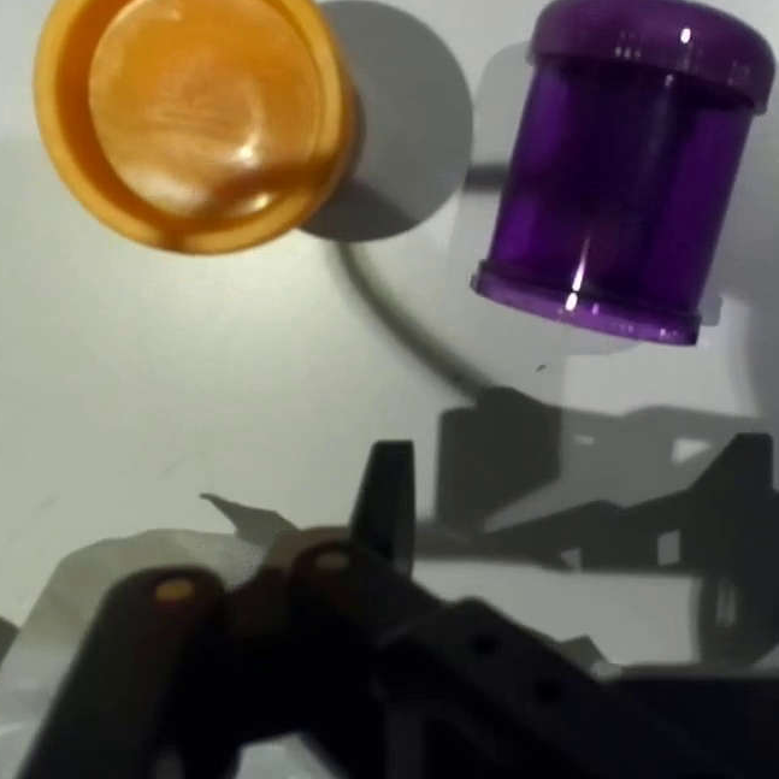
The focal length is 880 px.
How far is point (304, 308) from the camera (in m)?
0.202
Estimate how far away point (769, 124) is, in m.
0.190
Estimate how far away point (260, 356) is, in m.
0.204
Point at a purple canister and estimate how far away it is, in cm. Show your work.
Pixel: (653, 82)
Edge pixels: (519, 132), (732, 190)
Apparent size = sqrt((732 - 519)^2 + (190 - 132)^2) = 221 px
Actual size ≈ 4.0 cm
Depth = focal length * actual size / apparent size = 880 * 4.0 / 221 = 15.9 cm
